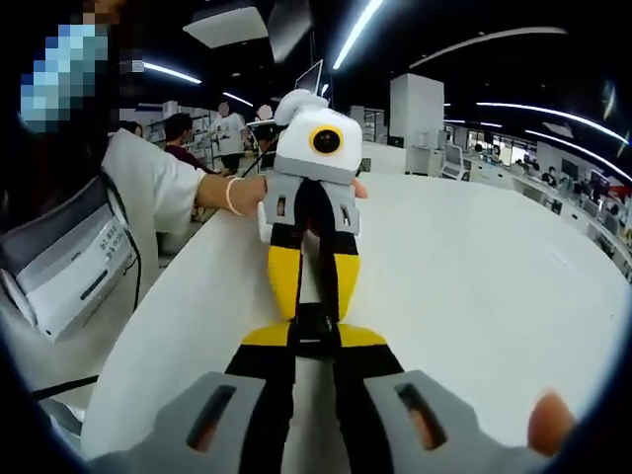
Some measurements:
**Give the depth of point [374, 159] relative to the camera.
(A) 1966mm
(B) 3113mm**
A

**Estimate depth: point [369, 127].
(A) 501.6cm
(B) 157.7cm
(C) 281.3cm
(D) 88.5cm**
A

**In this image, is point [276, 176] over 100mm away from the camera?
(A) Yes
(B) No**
A

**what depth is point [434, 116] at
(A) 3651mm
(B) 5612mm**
A

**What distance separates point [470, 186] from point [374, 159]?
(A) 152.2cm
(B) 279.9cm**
A

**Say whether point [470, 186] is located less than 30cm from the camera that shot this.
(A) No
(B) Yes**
A

